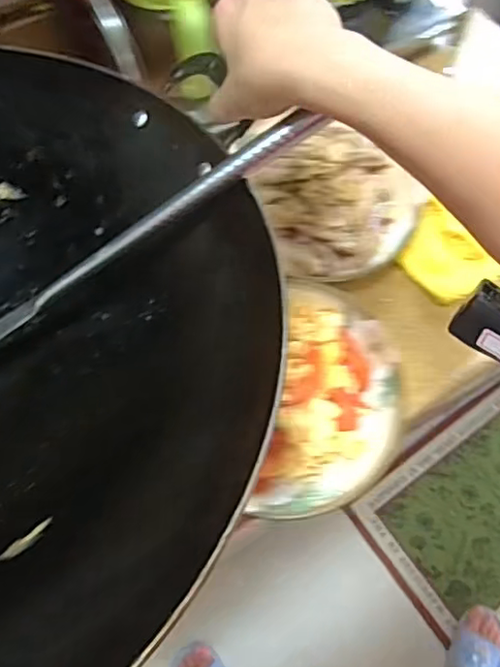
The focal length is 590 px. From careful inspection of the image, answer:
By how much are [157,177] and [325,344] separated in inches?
8.04

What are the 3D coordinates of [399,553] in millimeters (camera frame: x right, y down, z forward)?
(307, 446, 1216)

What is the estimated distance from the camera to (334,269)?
1.755 feet

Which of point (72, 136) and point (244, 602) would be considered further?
point (244, 602)

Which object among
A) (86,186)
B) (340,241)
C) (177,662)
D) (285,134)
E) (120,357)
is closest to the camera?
(285,134)

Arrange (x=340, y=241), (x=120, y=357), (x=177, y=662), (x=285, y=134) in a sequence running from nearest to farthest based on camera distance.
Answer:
(x=285, y=134)
(x=120, y=357)
(x=340, y=241)
(x=177, y=662)

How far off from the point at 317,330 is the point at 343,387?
0.177ft

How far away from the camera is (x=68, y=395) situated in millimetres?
386

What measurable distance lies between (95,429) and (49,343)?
8.3 centimetres

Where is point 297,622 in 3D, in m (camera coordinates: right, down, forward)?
(0.097, 0.569, 1.195)

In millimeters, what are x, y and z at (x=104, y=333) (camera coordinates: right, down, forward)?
(-95, 0, 397)

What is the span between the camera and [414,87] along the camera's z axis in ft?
0.843

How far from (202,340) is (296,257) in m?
0.218

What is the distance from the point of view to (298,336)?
1.673ft

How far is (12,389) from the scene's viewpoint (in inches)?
15.81

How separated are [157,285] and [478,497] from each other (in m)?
1.084

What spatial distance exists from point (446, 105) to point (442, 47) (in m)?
0.515

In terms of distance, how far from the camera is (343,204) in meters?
0.557

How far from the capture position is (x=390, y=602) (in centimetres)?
118.8

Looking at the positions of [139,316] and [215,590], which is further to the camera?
[215,590]

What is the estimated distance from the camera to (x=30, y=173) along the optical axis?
442 mm

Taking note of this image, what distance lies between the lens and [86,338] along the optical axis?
1.321ft
